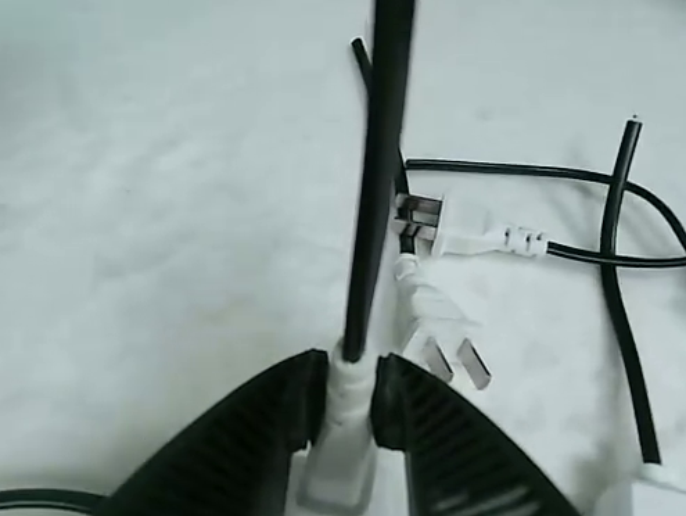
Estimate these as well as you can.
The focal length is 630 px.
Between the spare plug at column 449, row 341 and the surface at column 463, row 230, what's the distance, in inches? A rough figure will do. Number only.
2
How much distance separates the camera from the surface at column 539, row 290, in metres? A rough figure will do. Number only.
0.22
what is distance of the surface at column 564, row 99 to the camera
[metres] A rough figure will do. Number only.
0.28
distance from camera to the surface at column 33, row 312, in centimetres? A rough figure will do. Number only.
20
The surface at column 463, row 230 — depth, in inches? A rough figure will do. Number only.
9
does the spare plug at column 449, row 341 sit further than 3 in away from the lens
yes
